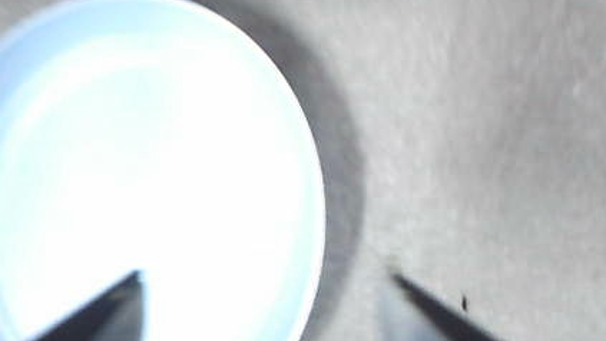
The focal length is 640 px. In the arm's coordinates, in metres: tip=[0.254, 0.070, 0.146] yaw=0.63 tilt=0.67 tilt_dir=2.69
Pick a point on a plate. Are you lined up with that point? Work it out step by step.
Plate: pixel (126, 135)
Spot straight below the gripper: (385, 308)
Gap right in the image ≈ -0.118 m
Gap up in the image ≈ 0.076 m
Image right, in the arm's axes = (cos(yaw), sin(yaw)) = (cos(0.63), sin(0.63)) = (0.808, 0.589)
Image up, in the arm's axes = (-sin(yaw), cos(yaw)) = (-0.589, 0.808)
Move = gap right * image right + gap up * image up = -0.118 * (0.808, 0.589) + 0.076 * (-0.589, 0.808) = (-0.140, -0.008) m
Goal = tip + move = (0.254, 0.070) + (-0.140, -0.008) = (0.114, 0.062) m
Distance to move = sqrt((-0.140)^2 + (-0.008)^2) = 0.140 m
Lined up (within 0.02 m)? 0.140 >= 0.02, so no
